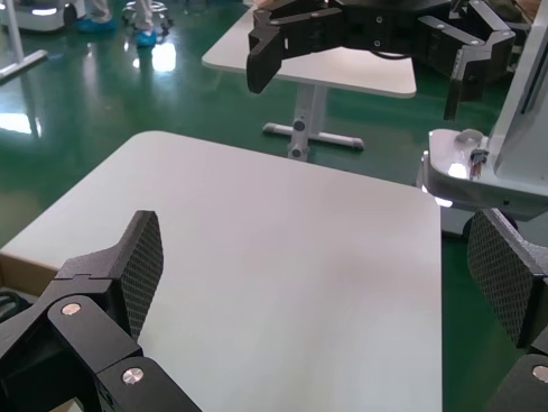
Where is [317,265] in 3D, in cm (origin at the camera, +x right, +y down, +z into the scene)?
(6.3, 8.5, 70.4)

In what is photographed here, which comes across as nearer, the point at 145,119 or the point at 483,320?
the point at 483,320

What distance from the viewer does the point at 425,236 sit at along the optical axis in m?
0.775

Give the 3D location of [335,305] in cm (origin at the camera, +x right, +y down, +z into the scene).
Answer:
(8.1, 13.0, 64.1)

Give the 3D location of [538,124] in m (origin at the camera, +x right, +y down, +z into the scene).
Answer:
(0.877, -0.272, 1.592)

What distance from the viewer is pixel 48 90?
2.956 m

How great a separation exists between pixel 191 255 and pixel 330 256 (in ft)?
0.662

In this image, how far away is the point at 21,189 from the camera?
2.116 meters

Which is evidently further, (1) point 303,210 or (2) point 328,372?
(1) point 303,210

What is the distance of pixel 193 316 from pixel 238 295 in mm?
66

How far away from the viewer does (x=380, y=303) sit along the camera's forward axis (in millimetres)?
649

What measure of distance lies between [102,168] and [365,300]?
52.2cm

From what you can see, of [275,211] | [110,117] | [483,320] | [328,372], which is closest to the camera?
[328,372]

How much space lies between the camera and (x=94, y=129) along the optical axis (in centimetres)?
259.0

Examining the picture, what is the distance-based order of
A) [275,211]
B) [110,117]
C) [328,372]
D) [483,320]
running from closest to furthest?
1. [328,372]
2. [275,211]
3. [483,320]
4. [110,117]

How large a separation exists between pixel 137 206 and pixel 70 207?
0.339 feet

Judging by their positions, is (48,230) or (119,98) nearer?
(48,230)

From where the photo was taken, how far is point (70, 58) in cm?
339.4

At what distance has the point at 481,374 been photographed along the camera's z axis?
1.544 meters

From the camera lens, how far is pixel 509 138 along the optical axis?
1.653 metres

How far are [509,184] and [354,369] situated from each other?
53.91 inches

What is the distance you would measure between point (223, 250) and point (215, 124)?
2097mm

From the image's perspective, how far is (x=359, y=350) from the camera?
0.585m
